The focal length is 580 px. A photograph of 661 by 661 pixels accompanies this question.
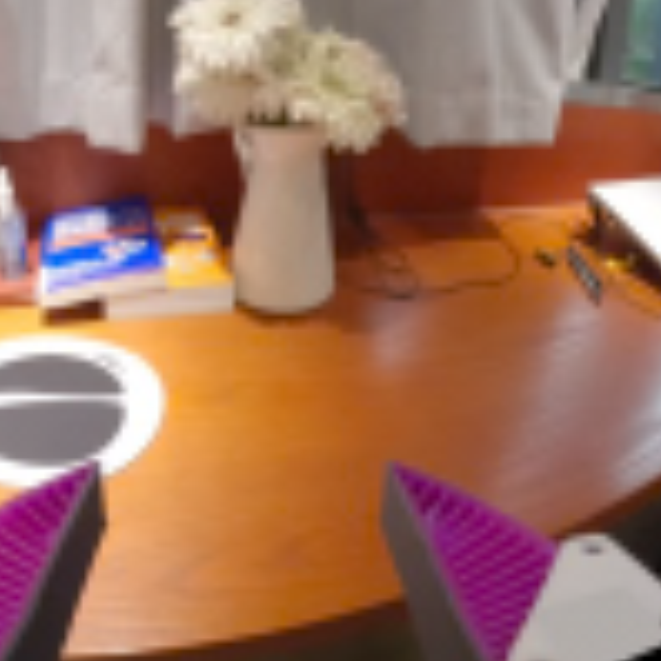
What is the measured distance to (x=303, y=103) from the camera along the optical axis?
1.545 feet

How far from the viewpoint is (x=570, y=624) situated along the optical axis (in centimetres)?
8.5

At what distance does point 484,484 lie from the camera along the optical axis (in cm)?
42.7

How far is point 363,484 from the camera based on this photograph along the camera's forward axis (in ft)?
1.38

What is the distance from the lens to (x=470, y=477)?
43.1 cm

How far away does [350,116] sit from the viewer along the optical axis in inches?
19.10
